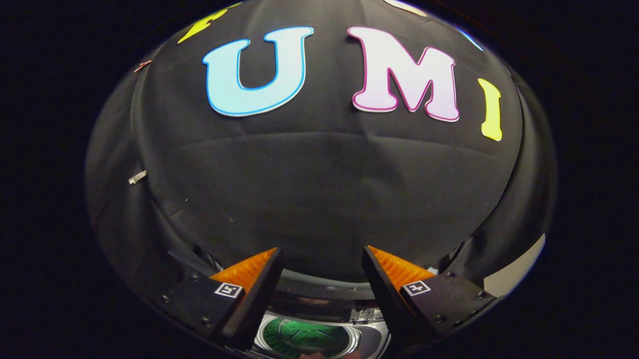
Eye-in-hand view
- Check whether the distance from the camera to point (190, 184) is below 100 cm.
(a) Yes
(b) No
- a
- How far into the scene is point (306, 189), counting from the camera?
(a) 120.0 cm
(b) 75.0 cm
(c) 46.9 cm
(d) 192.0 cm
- c
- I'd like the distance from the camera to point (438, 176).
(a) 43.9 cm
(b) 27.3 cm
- a
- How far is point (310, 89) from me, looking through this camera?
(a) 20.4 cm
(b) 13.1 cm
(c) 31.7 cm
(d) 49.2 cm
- c
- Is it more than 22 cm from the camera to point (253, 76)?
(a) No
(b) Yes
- b
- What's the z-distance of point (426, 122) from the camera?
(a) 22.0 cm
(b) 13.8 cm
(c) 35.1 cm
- c
